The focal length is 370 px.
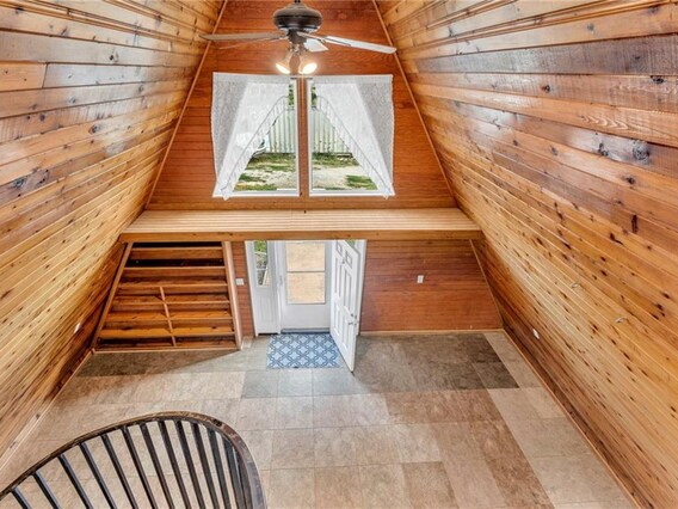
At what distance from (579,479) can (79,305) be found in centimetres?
466

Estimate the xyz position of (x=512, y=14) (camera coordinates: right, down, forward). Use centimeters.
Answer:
(63, -88, 137)

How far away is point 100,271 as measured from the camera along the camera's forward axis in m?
3.38

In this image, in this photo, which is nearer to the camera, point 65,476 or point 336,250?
point 65,476

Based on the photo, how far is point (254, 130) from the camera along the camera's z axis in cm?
327

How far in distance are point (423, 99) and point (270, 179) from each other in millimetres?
1643

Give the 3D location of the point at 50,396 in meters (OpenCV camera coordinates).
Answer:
(-2.97, 1.46, 3.65)

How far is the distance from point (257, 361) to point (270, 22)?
3.53 meters

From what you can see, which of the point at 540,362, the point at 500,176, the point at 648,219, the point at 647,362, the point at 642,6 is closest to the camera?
the point at 642,6

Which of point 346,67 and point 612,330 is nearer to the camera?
point 612,330

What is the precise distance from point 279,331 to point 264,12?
143 inches

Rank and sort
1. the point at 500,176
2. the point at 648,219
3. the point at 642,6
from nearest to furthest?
the point at 642,6 → the point at 648,219 → the point at 500,176

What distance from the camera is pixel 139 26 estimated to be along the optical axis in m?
1.61

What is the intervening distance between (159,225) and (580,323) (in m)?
3.55

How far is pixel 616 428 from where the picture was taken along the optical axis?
287 centimetres

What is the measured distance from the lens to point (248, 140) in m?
3.30

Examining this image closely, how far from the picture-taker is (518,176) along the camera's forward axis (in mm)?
2081

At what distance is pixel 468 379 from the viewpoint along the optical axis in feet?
14.0

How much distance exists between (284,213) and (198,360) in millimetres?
2143

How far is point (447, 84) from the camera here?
91.7 inches

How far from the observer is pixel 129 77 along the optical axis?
1.75 meters

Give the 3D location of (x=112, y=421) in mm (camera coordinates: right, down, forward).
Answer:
(-2268, 1668, 3582)

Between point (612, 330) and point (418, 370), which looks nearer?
point (612, 330)
